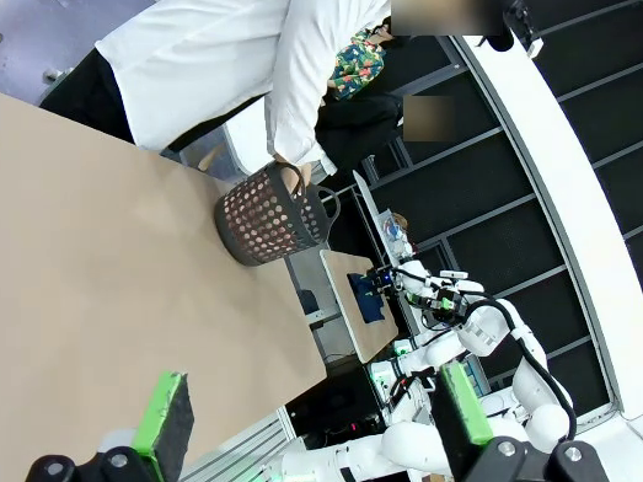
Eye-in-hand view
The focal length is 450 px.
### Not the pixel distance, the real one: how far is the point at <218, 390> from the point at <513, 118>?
Close to 447.0 cm.

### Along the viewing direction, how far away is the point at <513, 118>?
It's 431.0 cm away.

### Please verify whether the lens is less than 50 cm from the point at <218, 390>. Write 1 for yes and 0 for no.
0

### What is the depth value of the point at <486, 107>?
It's 468.0 cm away.

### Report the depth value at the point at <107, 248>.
I'd estimate 63.8 cm.

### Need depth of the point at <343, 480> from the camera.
Roughly 99.1 cm.

